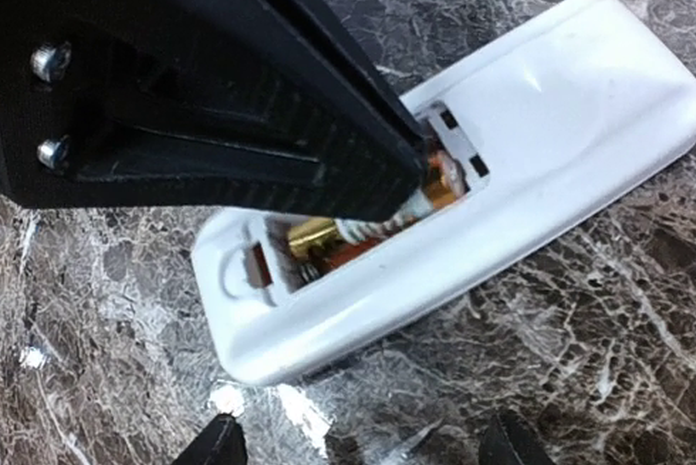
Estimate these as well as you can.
You point straight at the small screw seen at (x=50, y=60) after moving 4.3 centimeters left and 8.0 centimeters up.
